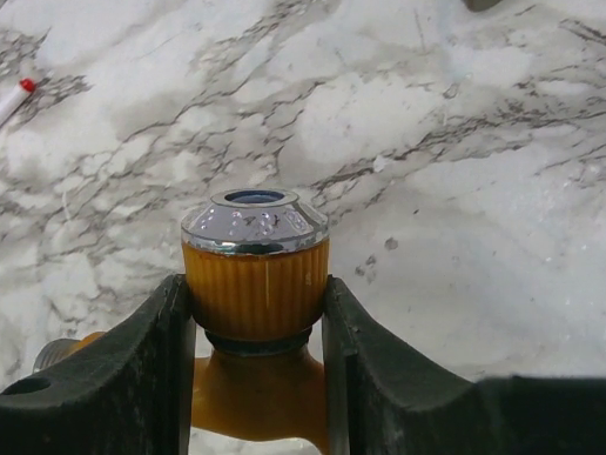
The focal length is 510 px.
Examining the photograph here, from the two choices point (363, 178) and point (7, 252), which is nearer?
point (363, 178)

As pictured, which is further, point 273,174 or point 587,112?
point 273,174

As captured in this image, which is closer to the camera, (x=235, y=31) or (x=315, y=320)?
(x=315, y=320)

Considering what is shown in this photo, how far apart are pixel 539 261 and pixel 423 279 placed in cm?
4.6

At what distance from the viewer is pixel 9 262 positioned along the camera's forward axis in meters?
0.316

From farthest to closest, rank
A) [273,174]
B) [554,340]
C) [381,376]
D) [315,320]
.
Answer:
[273,174], [554,340], [315,320], [381,376]

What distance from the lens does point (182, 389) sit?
109mm

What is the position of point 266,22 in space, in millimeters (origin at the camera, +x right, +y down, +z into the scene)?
(-19, -106, 262)

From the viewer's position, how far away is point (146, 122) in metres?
0.285

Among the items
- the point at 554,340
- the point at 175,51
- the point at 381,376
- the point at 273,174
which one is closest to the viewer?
the point at 381,376

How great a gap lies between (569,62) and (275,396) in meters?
0.178

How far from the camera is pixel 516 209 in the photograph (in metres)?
0.213

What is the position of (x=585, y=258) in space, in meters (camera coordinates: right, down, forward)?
(0.110, 0.012, 0.203)

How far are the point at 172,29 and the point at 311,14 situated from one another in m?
0.084

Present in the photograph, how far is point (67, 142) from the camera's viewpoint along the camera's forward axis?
30.6 centimetres

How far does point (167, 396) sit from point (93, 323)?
0.216m

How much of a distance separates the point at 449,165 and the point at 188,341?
0.150m

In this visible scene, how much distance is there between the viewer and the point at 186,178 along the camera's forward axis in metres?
0.273

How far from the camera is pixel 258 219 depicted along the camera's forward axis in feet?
0.393

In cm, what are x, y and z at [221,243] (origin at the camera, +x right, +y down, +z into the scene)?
(-1.9, 0.4, 11.7)

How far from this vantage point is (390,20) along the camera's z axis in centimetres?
23.8

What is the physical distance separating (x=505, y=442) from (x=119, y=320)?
0.277m

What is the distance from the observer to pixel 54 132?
311mm
